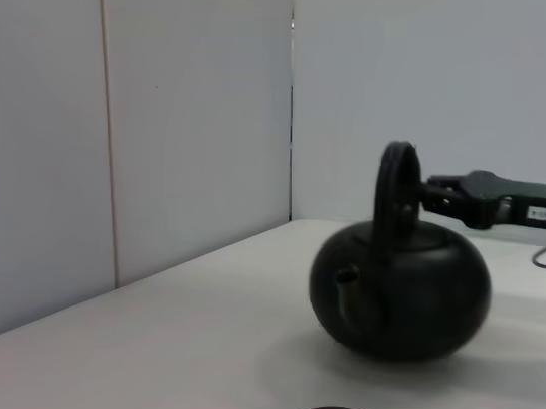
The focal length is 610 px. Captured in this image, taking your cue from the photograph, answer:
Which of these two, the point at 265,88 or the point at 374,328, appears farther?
the point at 265,88

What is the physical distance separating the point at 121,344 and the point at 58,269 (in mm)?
122

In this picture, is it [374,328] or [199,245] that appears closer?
[374,328]

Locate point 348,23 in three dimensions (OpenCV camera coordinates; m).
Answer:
(0.110, -0.265, 0.911)

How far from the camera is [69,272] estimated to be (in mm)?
595

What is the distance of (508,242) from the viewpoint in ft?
2.77

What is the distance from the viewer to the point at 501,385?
1.442 ft

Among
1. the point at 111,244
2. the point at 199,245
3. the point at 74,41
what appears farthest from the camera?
the point at 199,245

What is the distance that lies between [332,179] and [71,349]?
1.835 ft

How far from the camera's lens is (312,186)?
3.231ft

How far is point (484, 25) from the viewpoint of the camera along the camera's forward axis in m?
0.83

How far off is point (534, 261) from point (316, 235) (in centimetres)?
28.6

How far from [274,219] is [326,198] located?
3.66 inches

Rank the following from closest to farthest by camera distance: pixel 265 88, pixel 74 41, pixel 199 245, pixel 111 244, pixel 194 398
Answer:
pixel 194 398 → pixel 74 41 → pixel 111 244 → pixel 199 245 → pixel 265 88

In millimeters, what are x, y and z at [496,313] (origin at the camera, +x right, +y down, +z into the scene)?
(207, 101, 581)

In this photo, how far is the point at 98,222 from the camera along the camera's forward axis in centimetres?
62.2

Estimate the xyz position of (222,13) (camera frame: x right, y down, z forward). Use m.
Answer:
(-0.064, -0.242, 0.780)

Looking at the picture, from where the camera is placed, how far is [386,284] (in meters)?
0.42

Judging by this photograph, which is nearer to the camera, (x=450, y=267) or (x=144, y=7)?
(x=450, y=267)

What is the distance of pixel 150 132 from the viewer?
0.68 meters

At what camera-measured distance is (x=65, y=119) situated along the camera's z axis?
0.57 m

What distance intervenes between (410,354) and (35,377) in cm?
27.3

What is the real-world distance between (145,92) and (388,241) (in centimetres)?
35.7
